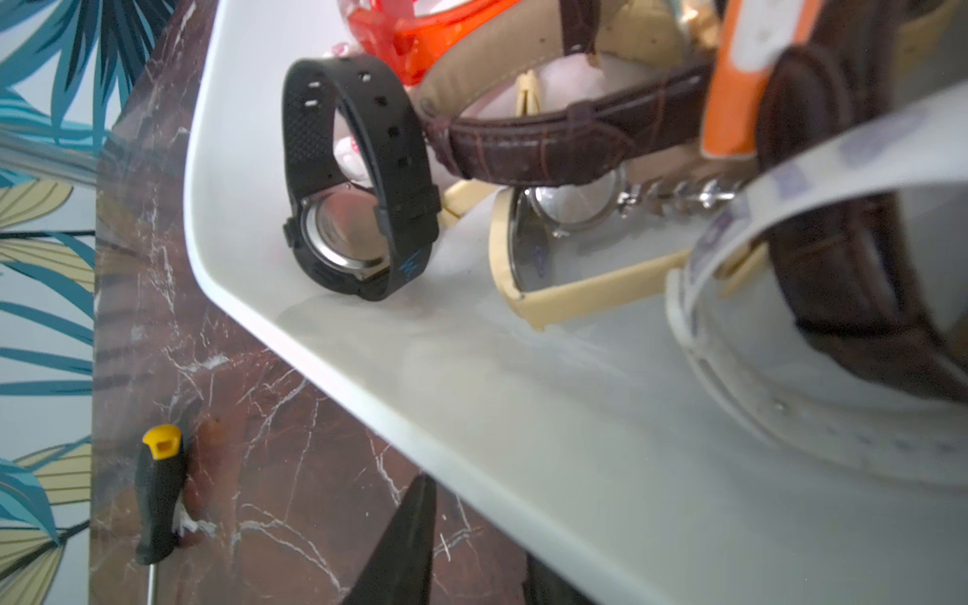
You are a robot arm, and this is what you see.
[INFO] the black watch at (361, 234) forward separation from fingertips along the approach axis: 70 mm.
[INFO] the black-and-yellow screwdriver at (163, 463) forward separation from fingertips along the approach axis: 99 mm.
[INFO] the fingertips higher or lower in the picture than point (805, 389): Lower.
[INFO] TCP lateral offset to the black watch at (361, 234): Left by 47 mm.
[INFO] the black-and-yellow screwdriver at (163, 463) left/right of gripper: Left.
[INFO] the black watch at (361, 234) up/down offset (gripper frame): Up by 48 mm.
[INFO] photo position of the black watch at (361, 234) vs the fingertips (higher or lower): Higher.
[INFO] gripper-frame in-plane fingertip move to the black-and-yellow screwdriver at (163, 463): Left by 218 mm / down by 113 mm.
